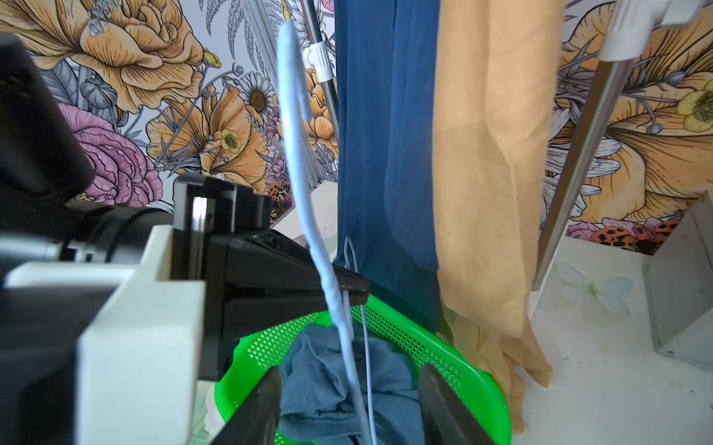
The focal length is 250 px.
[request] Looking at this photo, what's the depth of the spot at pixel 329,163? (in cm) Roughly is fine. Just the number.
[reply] 87
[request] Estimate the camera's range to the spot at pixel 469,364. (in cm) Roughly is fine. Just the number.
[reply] 32
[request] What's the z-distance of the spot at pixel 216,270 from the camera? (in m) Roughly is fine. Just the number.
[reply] 0.13
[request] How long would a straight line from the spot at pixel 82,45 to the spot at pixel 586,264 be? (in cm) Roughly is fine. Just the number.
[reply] 101
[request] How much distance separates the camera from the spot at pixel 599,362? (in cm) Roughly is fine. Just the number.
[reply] 37
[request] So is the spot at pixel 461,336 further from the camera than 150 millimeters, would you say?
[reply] Yes
